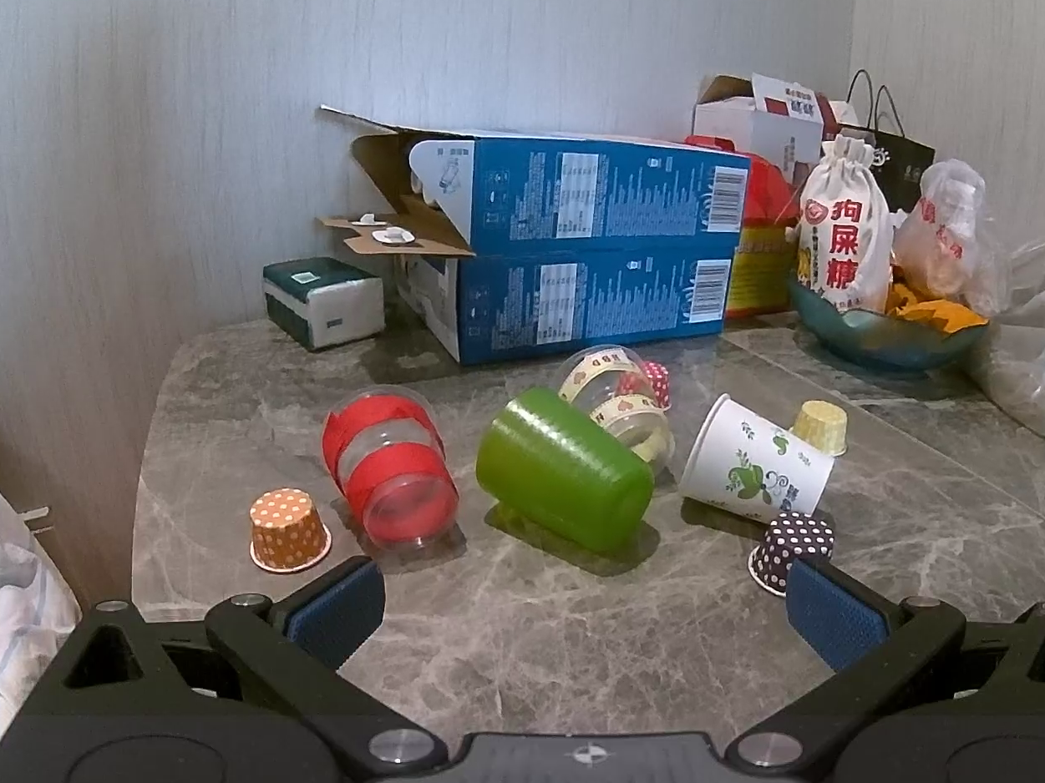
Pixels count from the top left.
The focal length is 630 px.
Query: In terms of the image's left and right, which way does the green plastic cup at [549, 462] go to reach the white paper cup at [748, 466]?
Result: right
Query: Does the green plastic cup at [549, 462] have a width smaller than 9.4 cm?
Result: Yes.
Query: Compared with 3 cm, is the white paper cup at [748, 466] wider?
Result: Yes.
